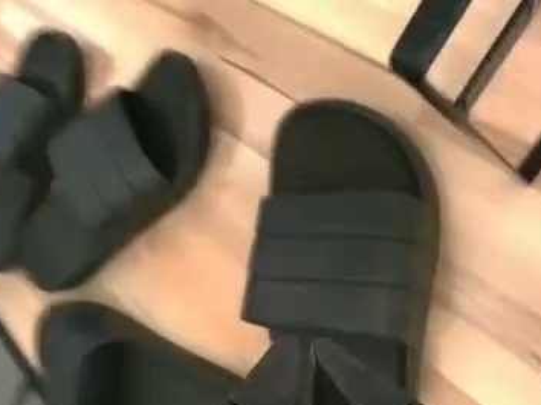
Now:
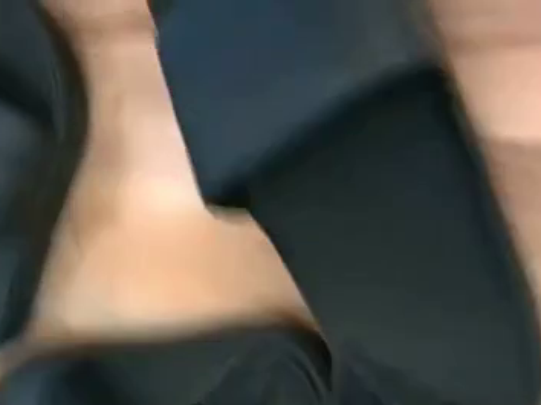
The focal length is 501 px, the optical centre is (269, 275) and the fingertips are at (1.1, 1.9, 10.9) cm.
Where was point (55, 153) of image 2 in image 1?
[165, 196]
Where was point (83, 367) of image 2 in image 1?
[117, 344]
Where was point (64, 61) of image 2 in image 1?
[202, 142]
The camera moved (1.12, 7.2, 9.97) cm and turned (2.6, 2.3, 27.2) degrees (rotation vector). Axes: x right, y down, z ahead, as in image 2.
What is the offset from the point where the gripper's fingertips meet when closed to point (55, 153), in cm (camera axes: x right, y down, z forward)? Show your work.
Same point in image 1: (165, 196)
Lens distortion: small
Without the rotation = (165, 196) rotated by (-2.6, -2.3, -27.2) degrees = (125, 279)
Shift in y = 279 - 153 = 126 px
Pixels from centre = 279 - 275 = 4 px
Depth = (focal length × move down - pixels from centre × move ahead) / shift = (501 × 7.2 - 4 × 9.97) / 126 = (3607.2 - 39.88) / 126 = 3567.32 / 126 = 28.3 cm
Right of the camera = (x - centre x) × depth / focal length = (55 - 269) × 28.3 / 501 = -12.1 cm
Down from the camera = (y - centre y) × depth / focal length = (153 - 275) × 28.3 / 501 = -6.9 cm
Offset = (right, down, depth) - fingertips = (-12.1, -6.9, 28.3) - (1.1, 1.9, 10.9) = (-13.2, -8.8, 17.4) cm
Is that point where the fingertips would close? no
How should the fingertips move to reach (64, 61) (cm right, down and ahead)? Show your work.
Same point in image 1: (202, 142)
Lens distortion: small
Without the rotation = (202, 142) rotated by (-2.6, -2.3, -27.2) degrees = (135, 214)
Shift in y = 214 - 61 = 153 px
Pixels from centre = 214 - 275 = -61 px
Depth = (focal length × move down - pixels from centre × move ahead) / shift = (501 × 7.2 - (-61) × 9.97) / 153 = (3607.2 - (-608.17)) / 153 = 4215.37 / 153 = 27.6 cm
Right of the camera ≈ -11.4 cm
Down from the camera ≈ -11.9 cm
Offset = (right, down, depth) - fingertips = (-11.4, -11.9, 27.6) - (1.1, 1.9, 10.9) = (-12.5, -13.8, 16.7) cm
Is that point where the fingertips would close? no
